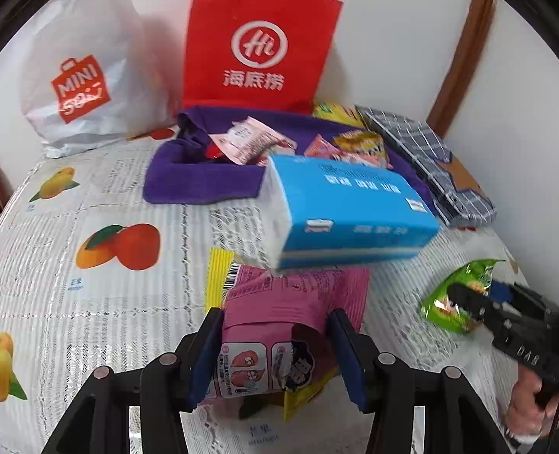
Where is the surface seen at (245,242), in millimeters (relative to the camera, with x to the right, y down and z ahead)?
(-28, 13, 198)

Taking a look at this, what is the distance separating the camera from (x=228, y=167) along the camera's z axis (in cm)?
21.0

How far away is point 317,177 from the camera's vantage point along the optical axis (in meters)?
0.179

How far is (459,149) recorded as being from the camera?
0.540 m

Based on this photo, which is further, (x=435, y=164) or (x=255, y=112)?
(x=435, y=164)

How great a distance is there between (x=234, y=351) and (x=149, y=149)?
0.303 meters

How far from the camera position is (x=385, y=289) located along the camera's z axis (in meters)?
0.191

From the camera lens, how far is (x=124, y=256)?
0.161 meters

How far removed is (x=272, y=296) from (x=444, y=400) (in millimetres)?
83

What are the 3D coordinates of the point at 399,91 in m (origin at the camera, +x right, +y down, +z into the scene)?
(0.320, -0.376, 0.504)

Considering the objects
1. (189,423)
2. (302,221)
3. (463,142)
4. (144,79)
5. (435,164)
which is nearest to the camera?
(189,423)

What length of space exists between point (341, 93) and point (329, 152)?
305 millimetres

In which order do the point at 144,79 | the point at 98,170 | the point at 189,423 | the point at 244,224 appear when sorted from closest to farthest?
the point at 189,423 < the point at 244,224 < the point at 98,170 < the point at 144,79

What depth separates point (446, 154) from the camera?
46.5cm

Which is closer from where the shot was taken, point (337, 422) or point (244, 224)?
point (337, 422)

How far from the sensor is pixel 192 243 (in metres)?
0.186

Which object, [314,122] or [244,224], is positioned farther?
[314,122]

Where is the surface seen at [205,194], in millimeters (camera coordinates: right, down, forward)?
(-70, -31, 214)

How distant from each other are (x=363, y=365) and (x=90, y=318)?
17.2 cm

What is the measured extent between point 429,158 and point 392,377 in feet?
1.742

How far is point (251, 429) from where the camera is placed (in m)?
0.093

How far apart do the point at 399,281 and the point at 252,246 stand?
0.142 m

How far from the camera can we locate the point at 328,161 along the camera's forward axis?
0.207 metres
